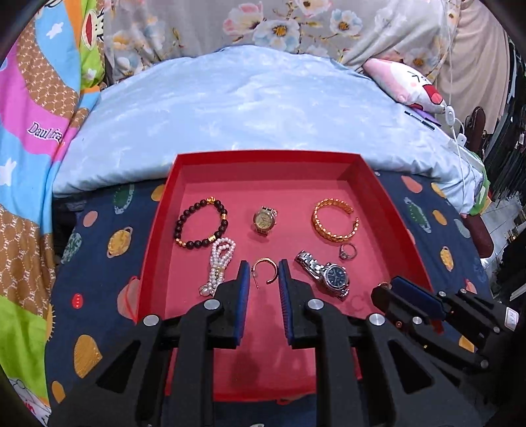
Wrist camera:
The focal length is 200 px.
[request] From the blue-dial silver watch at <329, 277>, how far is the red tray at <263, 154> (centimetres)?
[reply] approx 15.5 centimetres
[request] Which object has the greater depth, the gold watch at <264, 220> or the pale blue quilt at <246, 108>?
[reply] My answer is the pale blue quilt.
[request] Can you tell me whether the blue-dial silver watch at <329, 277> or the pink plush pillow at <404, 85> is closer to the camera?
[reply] The blue-dial silver watch is closer.
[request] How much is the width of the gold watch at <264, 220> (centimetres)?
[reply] Best guess: 2.3 centimetres.
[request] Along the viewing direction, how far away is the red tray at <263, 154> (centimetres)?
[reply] That's 23.5 centimetres.
